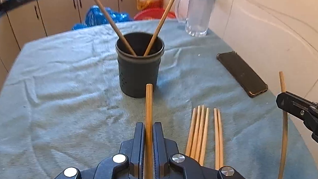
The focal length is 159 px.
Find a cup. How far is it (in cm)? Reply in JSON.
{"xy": [139, 72], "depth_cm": 25.4}
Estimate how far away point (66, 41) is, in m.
0.446
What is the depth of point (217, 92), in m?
0.321
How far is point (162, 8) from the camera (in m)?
1.196
